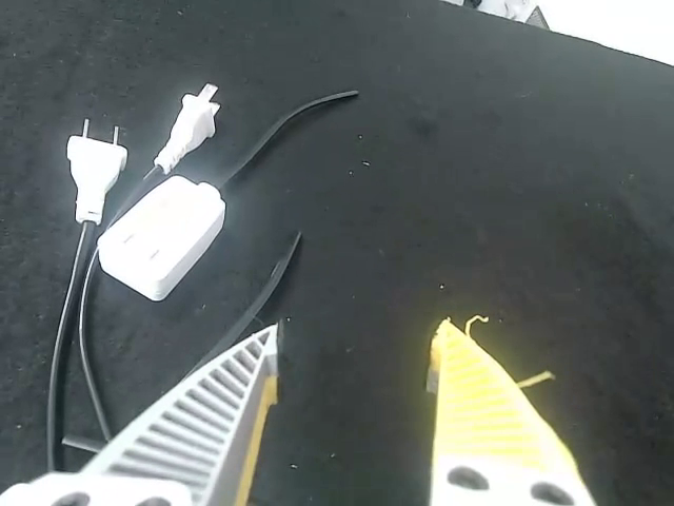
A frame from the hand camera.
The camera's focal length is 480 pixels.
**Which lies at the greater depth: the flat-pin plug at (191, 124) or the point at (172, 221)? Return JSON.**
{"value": "flat-pin plug at (191, 124)"}

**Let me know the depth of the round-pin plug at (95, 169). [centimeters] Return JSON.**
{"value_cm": 20.8}

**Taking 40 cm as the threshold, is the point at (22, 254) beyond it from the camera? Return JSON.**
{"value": false}

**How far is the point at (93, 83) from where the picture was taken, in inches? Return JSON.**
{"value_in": 9.8}

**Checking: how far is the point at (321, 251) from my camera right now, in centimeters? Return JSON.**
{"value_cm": 22.7}

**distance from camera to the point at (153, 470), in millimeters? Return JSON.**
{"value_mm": 77}

